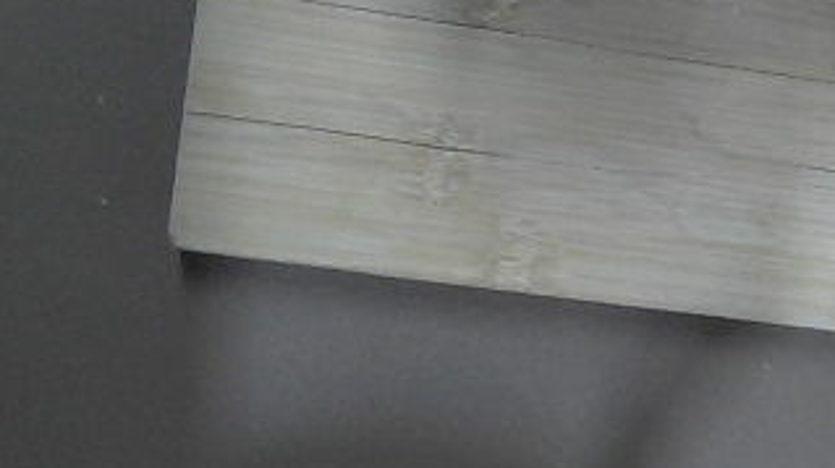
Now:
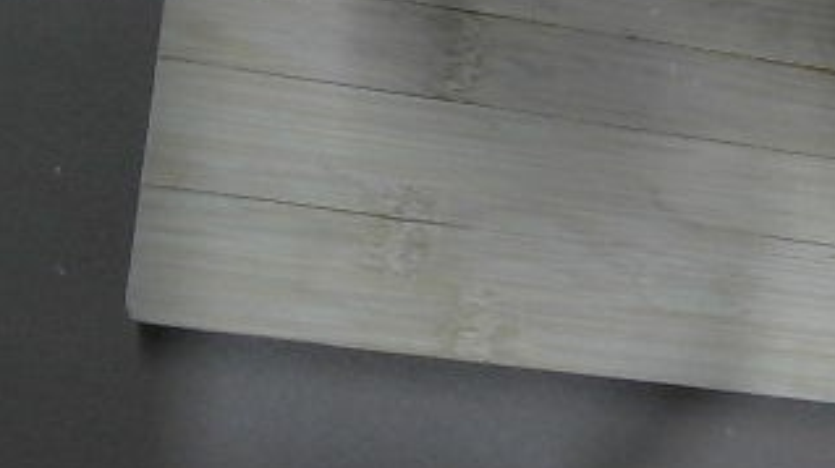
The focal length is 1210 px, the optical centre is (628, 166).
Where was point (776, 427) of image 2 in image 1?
[814, 361]
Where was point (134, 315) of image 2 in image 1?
[177, 242]
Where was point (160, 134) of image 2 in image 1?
[203, 61]
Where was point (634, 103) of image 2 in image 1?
[673, 31]
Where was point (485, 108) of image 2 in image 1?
[524, 36]
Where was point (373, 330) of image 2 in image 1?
[413, 258]
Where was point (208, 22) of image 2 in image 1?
out of view
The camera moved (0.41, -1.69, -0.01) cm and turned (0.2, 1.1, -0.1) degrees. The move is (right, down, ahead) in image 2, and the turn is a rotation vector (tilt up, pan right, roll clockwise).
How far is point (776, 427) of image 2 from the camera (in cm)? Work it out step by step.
Match in image 1: (814, 361)
Lens distortion: small
With the camera's turn undone = (814, 361) rotated by (-0.2, -1.1, 0.1) degrees = (790, 365)
Disparity in y = 365 - 427 = -62 px
Pixels from centre = 365 - 166 = 199 px
Depth = (focal length * move down - pixels from centre * move ahead) / disparity = (1210 * (-1.69) - 199 * (-0.01)) / (-62) = (-2044.9 - (-1.99)) / (-62) = -2042.91 / (-62) = 33.0 cm
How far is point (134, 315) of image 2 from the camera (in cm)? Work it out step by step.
Match in image 1: (177, 242)
Lens distortion: small
With the camera's turn undone = (177, 242) rotated by (-0.2, -1.1, 0.1) degrees = (150, 246)
Disparity in y = 246 - 315 = -69 px
Pixels from centre = 246 - 166 = 80 px
Depth = (focal length * move down - pixels from centre * move ahead) / disparity = (1210 * (-1.69) - 80 * (-0.01)) / (-69) = (-2044.9 - (-0.8)) / (-69) = -2044.1 / (-69) = 29.6 cm
